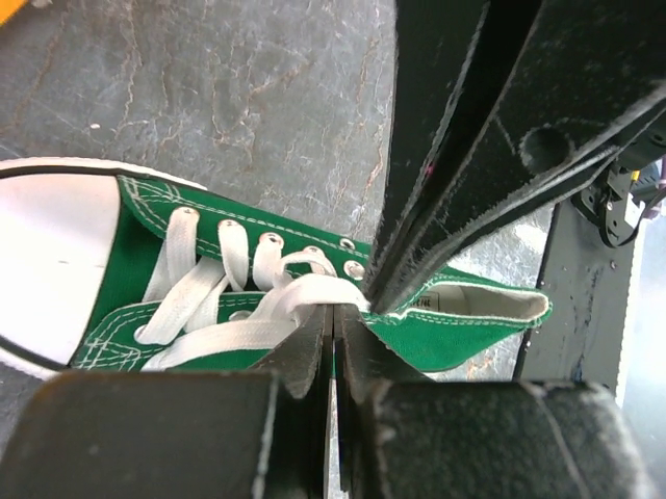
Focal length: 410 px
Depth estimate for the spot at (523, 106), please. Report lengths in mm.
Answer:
68
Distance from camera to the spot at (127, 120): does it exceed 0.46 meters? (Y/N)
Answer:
N
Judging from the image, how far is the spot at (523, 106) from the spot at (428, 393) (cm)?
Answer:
6
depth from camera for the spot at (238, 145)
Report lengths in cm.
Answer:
22
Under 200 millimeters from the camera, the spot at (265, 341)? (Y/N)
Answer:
Y
